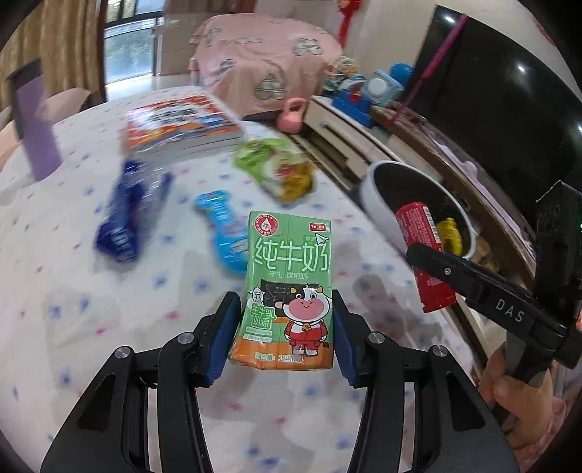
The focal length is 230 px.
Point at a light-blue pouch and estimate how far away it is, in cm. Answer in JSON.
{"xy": [226, 233], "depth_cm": 19.3}
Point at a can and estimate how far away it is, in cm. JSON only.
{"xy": [417, 225], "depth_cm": 15.5}
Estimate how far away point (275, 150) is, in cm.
26.4
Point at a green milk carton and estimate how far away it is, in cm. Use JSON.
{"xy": [288, 287], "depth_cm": 10.6}
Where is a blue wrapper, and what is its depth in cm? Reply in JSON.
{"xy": [125, 215], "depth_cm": 15.5}
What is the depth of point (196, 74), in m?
1.687
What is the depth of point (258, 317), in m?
0.096
